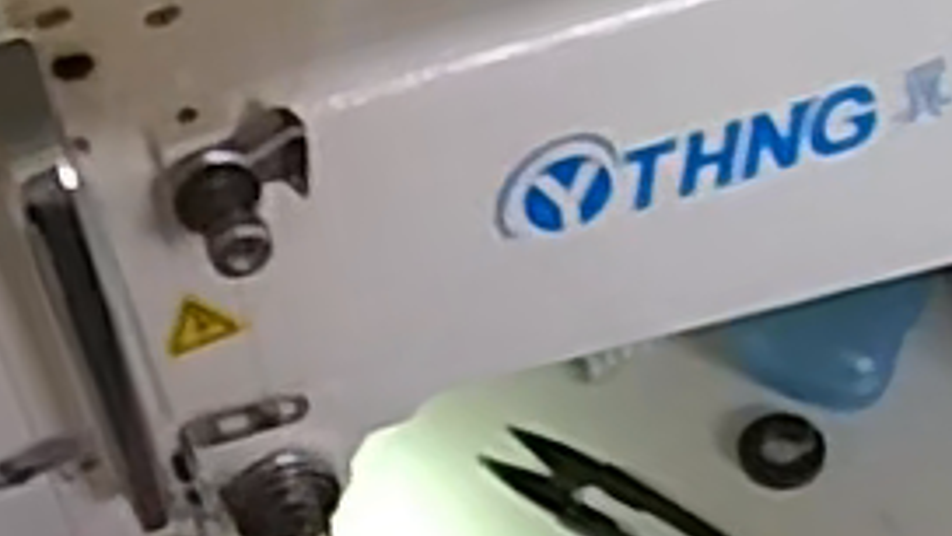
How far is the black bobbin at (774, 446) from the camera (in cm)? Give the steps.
Opposite edges: (732, 450), (827, 450)
Physical size ≈ 2.8 cm
Apparent size = 827 - 732 = 95 px
Focal length ≈ 1960 px
Distance = focal length × physical size / apparent size = 1960 × 2.8 / 95 = 57.8 cm
